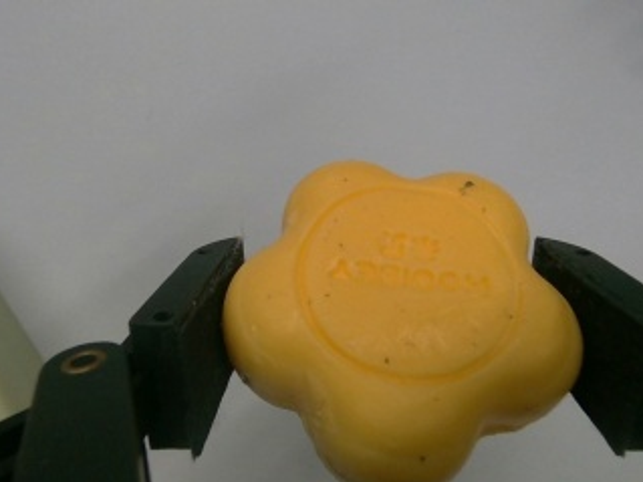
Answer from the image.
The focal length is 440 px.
The vector from the spot at pixel [115, 61] to the soap bar at [402, 319] has a length of 23.1 centimeters.
The distance from the camera to the soap bar at [402, 319] is 6.7 centimeters.
Of the two, the spot at pixel [115, 61] and the spot at pixel [109, 269], the farther is the spot at pixel [115, 61].
